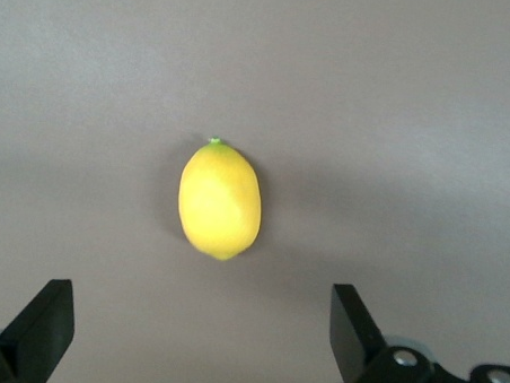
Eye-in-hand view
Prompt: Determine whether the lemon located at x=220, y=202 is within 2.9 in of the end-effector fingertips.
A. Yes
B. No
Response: B

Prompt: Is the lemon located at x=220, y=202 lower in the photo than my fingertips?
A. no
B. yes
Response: A

